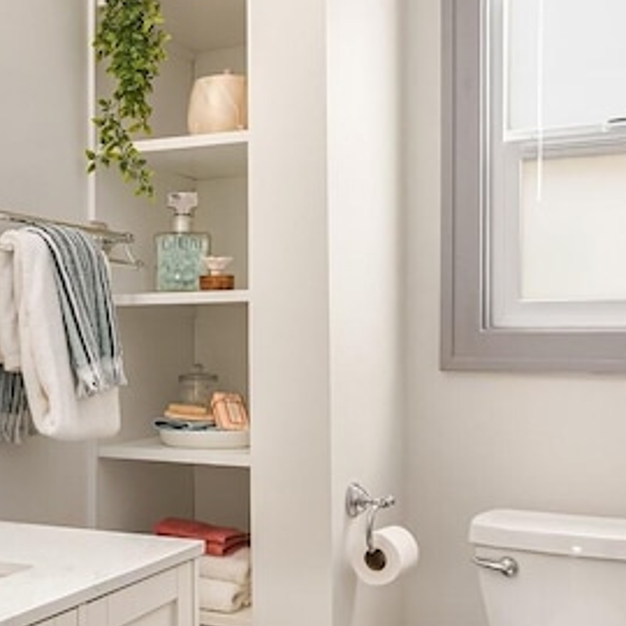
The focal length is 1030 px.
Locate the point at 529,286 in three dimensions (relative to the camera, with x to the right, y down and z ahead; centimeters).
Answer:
(50, -6, 252)

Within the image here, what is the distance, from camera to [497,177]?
2548 millimetres

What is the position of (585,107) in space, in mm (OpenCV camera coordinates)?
(607, -464, 2490)

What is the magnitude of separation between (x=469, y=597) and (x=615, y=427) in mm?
517

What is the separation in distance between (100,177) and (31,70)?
1.08 feet

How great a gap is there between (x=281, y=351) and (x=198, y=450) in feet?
1.15

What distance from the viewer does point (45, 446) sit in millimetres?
2134

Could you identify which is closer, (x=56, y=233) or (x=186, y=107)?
(x=56, y=233)

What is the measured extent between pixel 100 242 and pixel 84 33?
0.48m

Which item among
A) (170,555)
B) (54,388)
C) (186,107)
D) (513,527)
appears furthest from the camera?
(186,107)

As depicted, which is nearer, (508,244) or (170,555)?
(170,555)

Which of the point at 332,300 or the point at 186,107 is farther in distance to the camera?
the point at 186,107

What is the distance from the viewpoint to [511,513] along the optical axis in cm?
231

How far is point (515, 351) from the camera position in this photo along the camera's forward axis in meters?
2.45

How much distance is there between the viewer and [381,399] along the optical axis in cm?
235

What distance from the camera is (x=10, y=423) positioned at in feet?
6.40

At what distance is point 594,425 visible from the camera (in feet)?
7.89

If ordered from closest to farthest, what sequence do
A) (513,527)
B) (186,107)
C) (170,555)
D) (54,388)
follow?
(170,555), (54,388), (513,527), (186,107)

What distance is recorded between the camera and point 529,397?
2.46 m

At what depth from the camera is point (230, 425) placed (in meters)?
2.28

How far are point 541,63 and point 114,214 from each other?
1054mm

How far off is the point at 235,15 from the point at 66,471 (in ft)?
3.77

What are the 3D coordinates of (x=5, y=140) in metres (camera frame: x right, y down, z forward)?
(-0.62, -0.35, 2.03)
